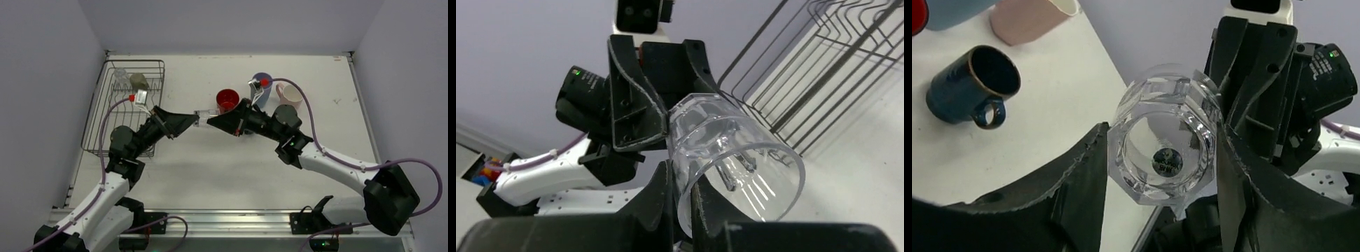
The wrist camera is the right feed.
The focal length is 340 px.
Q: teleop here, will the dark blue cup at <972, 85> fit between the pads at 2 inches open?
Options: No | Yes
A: No
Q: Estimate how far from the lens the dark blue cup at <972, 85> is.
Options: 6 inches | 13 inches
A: 13 inches
